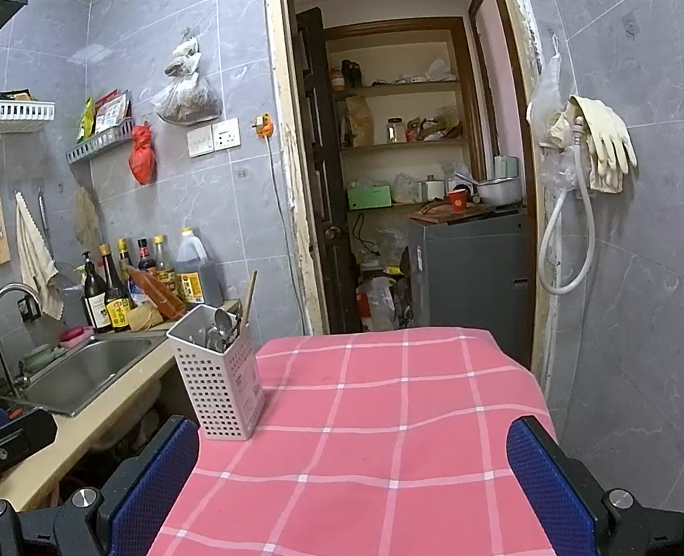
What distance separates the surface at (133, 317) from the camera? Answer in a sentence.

Looking through the camera, the surface at (133, 317) is about 93.5cm away.

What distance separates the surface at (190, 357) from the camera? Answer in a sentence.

Looking through the camera, the surface at (190, 357) is about 42.7cm away.

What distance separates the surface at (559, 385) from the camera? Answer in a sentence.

Looking through the camera, the surface at (559, 385) is about 102.6cm away.

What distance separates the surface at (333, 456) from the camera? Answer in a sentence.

Looking through the camera, the surface at (333, 456) is about 40.5cm away.

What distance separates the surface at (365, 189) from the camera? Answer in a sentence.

Looking through the camera, the surface at (365, 189) is about 209.0cm away.

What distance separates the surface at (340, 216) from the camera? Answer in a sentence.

Looking through the camera, the surface at (340, 216) is about 188.0cm away.

